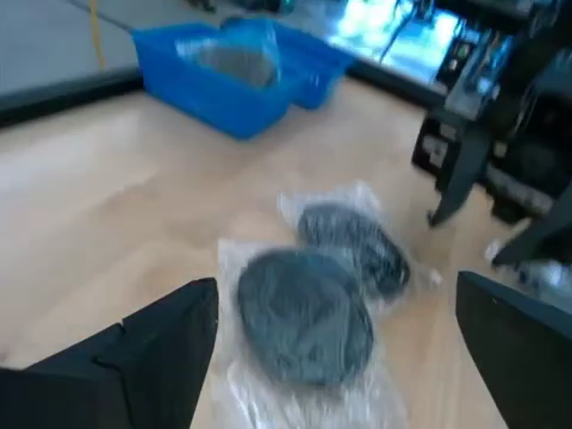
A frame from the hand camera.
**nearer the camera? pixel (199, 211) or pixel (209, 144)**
pixel (199, 211)

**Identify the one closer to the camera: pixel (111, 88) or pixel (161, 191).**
pixel (161, 191)

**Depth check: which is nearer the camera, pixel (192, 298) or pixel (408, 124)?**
pixel (192, 298)

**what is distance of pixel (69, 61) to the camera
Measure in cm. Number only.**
206.2

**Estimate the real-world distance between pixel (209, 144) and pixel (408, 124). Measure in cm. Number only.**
29.9

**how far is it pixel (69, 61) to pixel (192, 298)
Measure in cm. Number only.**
241.3

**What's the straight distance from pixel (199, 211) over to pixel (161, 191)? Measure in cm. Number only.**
3.5

